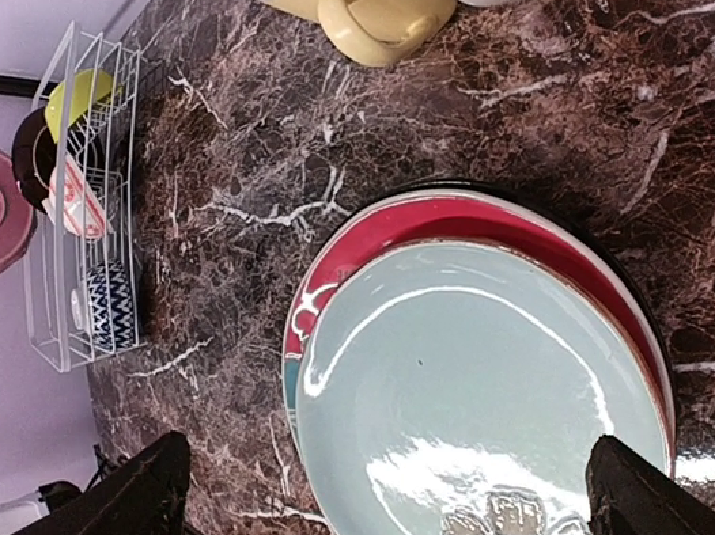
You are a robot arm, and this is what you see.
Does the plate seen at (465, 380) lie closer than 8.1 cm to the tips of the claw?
no
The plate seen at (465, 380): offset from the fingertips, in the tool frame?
right: 3.4 cm / down: 5.8 cm / forward: 8.9 cm
